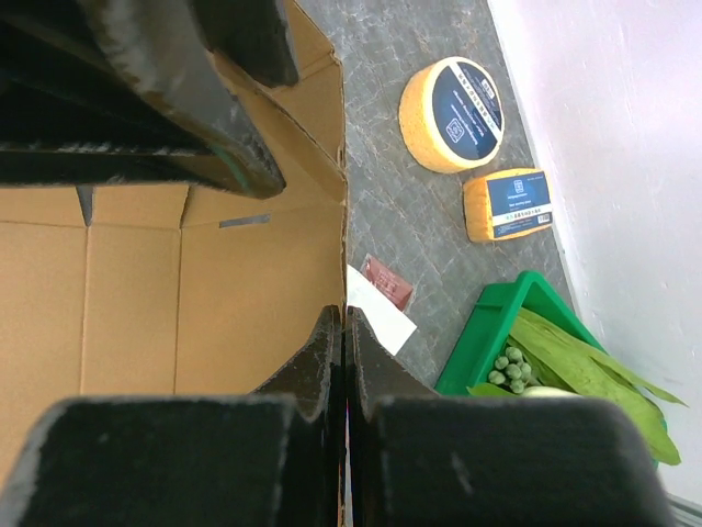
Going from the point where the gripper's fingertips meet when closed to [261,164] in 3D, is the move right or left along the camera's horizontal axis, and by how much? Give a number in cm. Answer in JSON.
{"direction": "left", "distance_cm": 2.1}

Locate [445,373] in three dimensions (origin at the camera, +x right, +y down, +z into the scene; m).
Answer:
(0.098, 0.111, 0.435)

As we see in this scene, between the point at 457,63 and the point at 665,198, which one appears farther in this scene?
the point at 665,198

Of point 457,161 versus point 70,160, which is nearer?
point 70,160

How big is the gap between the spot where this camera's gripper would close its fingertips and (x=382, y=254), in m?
0.262

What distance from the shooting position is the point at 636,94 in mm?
444

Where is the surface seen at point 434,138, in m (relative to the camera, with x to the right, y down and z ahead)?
(0.079, -0.115, 0.392)

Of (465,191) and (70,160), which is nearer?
(70,160)

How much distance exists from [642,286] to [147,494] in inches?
24.50

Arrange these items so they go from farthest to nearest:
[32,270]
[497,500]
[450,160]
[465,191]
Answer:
[465,191] → [450,160] → [32,270] → [497,500]

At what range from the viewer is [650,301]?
0.525 meters

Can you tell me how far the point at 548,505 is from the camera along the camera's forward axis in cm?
2.9

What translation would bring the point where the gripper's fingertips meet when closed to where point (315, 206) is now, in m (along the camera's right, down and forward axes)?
(-0.014, -0.045, 0.054)

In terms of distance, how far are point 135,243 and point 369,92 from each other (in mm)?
245

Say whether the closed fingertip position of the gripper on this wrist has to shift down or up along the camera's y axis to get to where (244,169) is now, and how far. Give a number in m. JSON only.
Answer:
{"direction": "up", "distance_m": 0.044}

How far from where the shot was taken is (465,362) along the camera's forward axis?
0.422 meters

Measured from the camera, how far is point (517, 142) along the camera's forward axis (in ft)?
1.676

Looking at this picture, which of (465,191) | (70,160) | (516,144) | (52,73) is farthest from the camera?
(516,144)

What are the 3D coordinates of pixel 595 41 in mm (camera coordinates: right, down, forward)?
(262, -237, 451)

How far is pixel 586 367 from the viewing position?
0.444 metres

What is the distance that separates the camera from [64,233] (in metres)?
0.275

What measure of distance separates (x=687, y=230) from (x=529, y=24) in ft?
0.954

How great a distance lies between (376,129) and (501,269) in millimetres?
221

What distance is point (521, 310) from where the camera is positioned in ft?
1.490

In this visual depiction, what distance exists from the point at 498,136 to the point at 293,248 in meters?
0.306

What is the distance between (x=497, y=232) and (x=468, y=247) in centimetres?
3.7

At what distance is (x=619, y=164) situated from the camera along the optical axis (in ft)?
1.592
